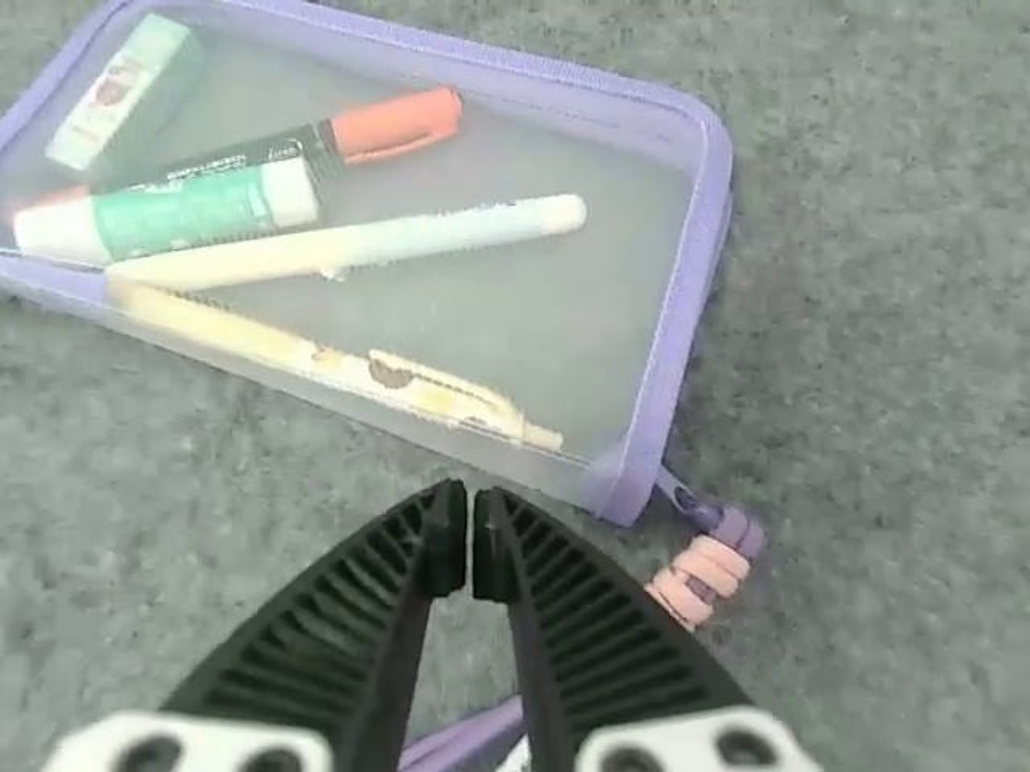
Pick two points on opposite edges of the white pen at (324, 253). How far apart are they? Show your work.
True span ≈ 14.1 cm
Edges: (129, 282), (586, 216)
Apparent span = √((586 - 129)² + (282 - 216)²) = 462 px
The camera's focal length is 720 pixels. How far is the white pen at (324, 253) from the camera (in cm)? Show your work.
Distance = focal length · true span / apparent span = 720 · 14.1 / 462 = 22.0 cm
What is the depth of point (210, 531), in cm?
19.9
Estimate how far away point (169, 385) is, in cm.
21.2
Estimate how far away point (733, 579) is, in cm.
17.7
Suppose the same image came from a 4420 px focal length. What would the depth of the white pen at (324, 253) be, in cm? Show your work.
Distance = focal length · true span / apparent span = 4420 · 14.1 / 462 = 134.9 cm
